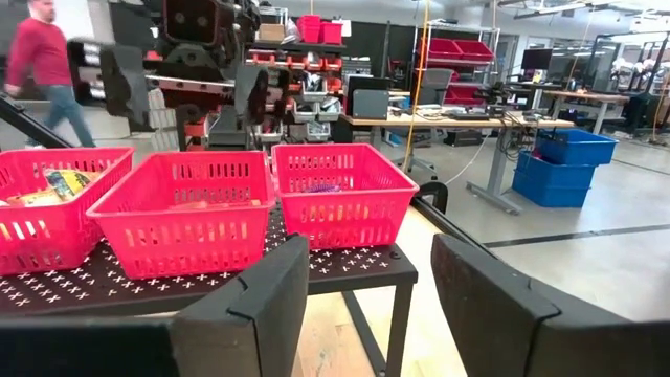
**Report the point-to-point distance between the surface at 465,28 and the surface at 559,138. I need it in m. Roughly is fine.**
2.7

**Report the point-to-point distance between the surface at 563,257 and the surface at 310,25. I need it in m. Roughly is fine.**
2.2

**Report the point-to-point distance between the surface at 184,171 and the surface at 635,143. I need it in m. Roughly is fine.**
6.6

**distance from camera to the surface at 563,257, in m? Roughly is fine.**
2.2

